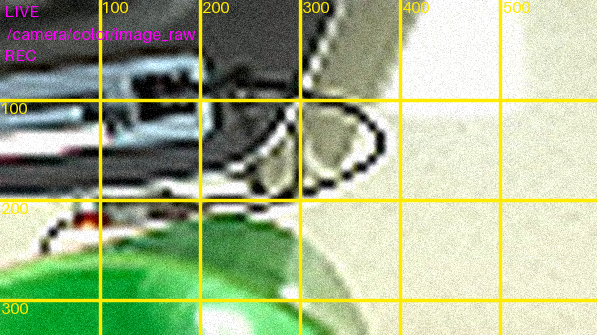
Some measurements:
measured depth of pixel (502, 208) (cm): 75.7
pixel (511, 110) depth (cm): 73.1
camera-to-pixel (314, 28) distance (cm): 41.3
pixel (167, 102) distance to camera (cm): 44.8
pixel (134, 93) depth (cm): 45.1
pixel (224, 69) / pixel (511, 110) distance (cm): 39.1
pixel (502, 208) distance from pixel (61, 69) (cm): 47.2
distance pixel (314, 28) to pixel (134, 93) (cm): 12.1
